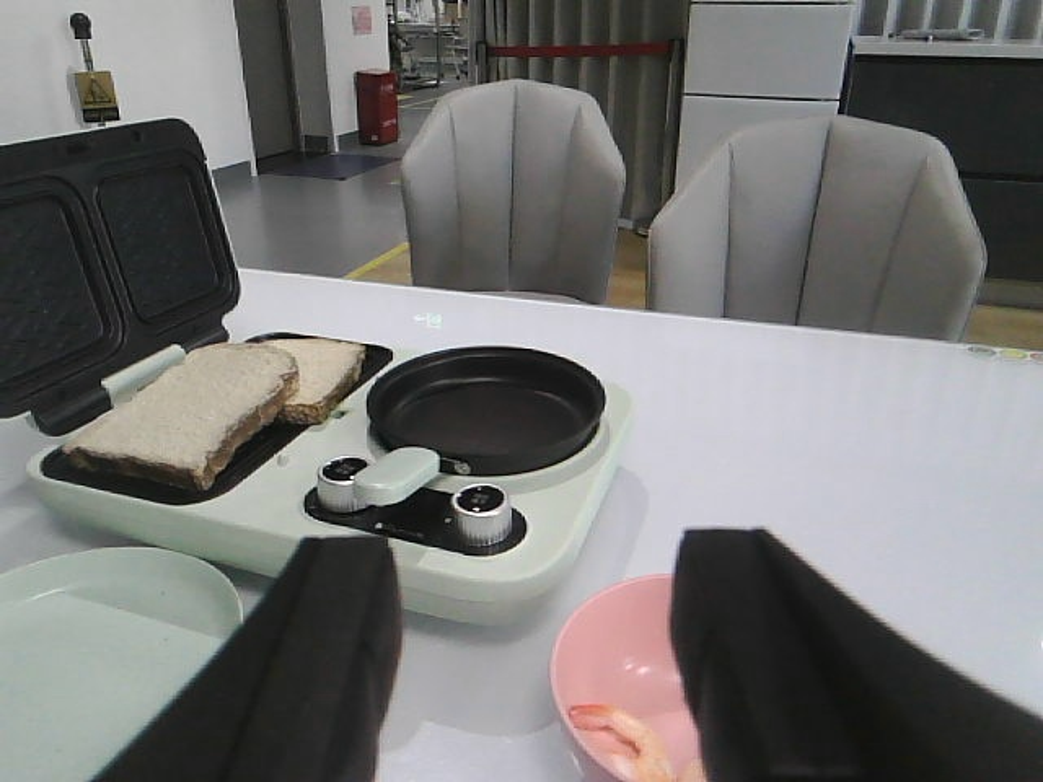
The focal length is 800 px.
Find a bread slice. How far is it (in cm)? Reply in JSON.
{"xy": [175, 435], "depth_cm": 50.1}
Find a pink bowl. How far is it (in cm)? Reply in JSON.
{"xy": [613, 655], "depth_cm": 38.9}
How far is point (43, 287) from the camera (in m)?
0.541
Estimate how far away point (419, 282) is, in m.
1.810
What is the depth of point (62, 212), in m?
0.551
